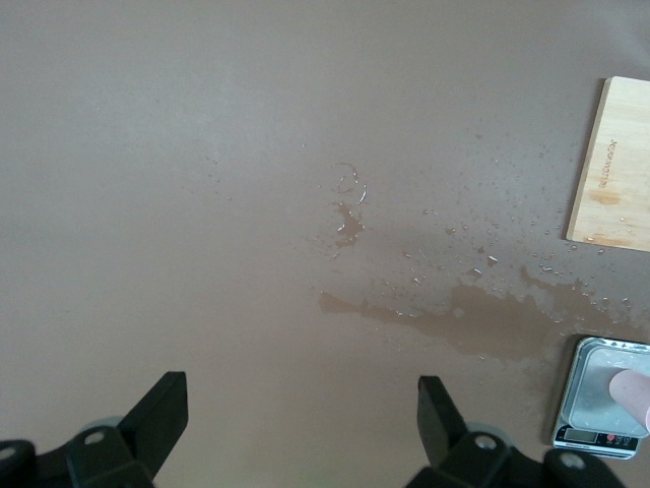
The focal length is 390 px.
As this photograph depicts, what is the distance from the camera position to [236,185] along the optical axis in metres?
0.588

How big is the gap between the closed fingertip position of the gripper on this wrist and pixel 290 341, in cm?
48.0

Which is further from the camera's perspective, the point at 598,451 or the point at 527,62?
the point at 598,451

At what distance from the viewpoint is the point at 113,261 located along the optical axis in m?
0.606

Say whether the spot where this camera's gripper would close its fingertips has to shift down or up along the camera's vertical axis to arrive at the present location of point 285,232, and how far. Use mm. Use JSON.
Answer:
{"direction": "up", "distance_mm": 87}

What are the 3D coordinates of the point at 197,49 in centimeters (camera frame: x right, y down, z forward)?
(-18.5, -28.1, 55.3)

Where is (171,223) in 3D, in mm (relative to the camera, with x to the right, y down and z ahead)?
(-238, -38, 597)

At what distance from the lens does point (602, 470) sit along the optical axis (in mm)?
93

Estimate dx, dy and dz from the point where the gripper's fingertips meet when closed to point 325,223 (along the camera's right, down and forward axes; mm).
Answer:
(6, -101, 436)

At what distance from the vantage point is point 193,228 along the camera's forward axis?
59.8 cm

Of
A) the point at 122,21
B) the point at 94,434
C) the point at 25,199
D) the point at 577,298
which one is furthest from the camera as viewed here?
the point at 577,298

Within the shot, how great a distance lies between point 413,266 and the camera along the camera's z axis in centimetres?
61.5

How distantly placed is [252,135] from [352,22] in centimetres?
21.2

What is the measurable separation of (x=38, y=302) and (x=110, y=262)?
13.6cm

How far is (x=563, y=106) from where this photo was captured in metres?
0.575

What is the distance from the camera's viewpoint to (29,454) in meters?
0.099

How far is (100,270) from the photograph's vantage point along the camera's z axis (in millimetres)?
608

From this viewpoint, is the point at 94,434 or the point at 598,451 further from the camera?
the point at 598,451

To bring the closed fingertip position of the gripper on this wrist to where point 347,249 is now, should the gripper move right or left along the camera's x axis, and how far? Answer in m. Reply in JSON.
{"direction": "right", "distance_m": 0.041}

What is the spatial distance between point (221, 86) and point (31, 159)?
0.302m

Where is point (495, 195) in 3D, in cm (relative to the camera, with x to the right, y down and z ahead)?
(25.4, -8.0, 59.7)

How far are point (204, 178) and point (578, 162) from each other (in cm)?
56.3

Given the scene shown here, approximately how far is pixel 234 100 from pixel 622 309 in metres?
0.691

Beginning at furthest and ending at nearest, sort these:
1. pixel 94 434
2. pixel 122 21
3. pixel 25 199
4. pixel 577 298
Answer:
pixel 577 298, pixel 25 199, pixel 122 21, pixel 94 434

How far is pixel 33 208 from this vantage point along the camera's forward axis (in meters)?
0.589

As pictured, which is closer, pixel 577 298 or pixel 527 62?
pixel 527 62

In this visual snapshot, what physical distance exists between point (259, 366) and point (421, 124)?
454 millimetres
